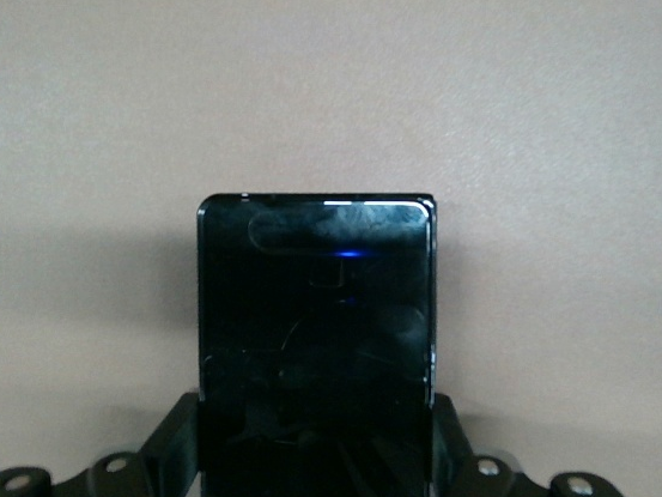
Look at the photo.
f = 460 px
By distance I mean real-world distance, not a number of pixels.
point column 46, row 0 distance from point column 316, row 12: 91 millimetres
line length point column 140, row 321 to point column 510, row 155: 133 millimetres
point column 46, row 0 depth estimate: 156 millimetres
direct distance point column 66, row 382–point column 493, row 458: 141 millimetres
